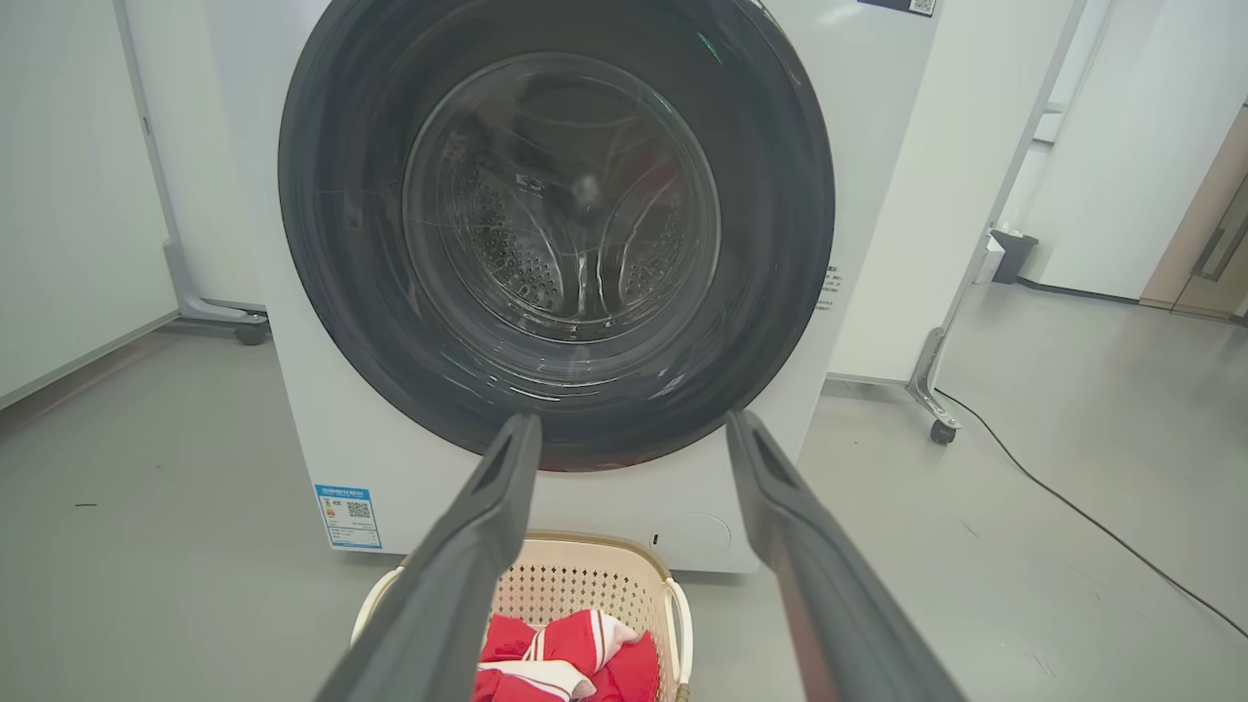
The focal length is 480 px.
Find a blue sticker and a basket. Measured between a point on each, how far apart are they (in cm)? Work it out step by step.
Blue sticker: at (348, 515), depth ≈ 57.5 cm
Basket: at (573, 573), depth ≈ 51.8 cm
Gap in the image plane ≈ 28.6 cm
Depth gap = 57.5 − 51.8 = 5.7 cm
Total distance = √(gap in the image plane² + depth gap²) = √(28.6² + 5.7²) = 29.2 cm
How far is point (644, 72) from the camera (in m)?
0.36
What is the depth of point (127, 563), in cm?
49.7
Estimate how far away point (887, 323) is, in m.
1.08
